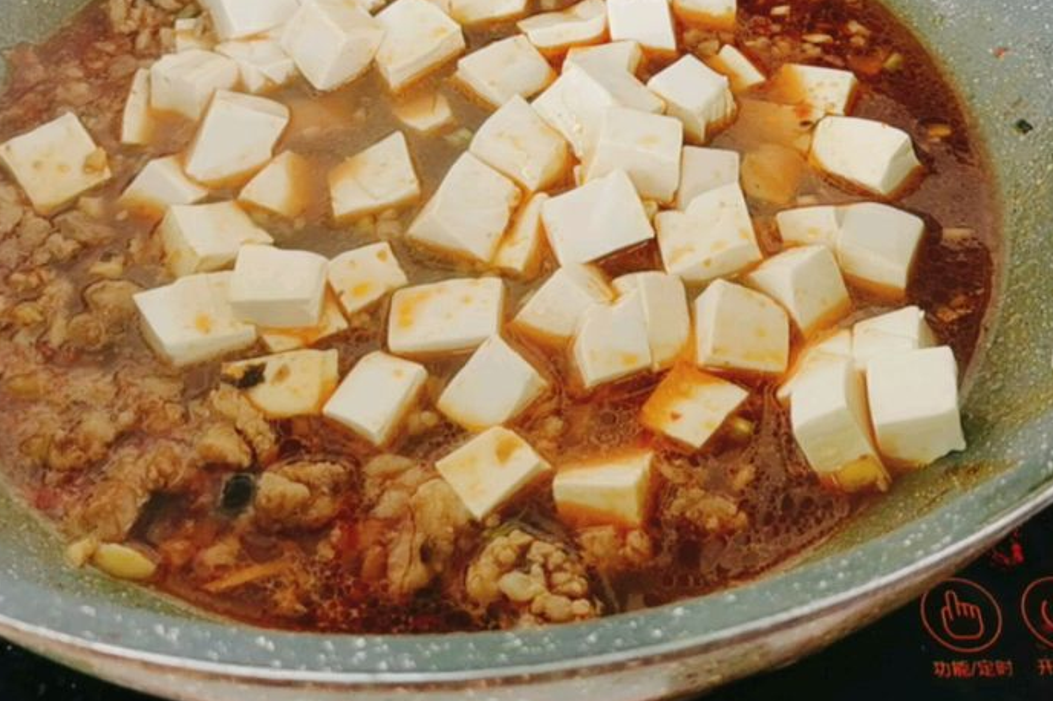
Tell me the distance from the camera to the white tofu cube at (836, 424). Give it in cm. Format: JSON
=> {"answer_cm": 42.5}
